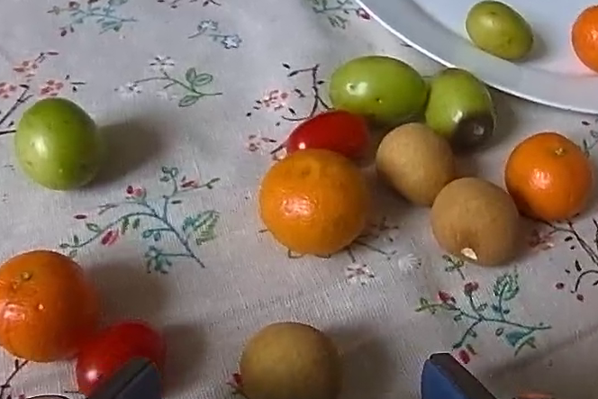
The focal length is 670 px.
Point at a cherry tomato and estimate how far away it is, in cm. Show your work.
Pixel: (341, 132)
Edge pixels: (296, 128), (369, 137)
Size in the image = √((369 - 296)² + (137 - 128)²) = 74 px
Actual size ≈ 2.6 cm
Distance = focal length × actual size / size in the image = 670 × 2.6 / 74 = 23.5 cm
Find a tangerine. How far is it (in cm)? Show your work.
Pixel: (547, 173)
Edge pixels: (548, 132), (548, 222)
Size in the image = 222 - 132 = 90 px
Actual size ≈ 3.2 cm
Distance = focal length × actual size / size in the image = 670 × 3.2 / 90 = 23.8 cm
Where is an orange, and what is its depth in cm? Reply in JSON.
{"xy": [41, 303], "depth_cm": 16.9}
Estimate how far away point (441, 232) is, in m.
0.212
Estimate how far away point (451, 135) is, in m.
0.242
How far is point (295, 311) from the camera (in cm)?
20.3
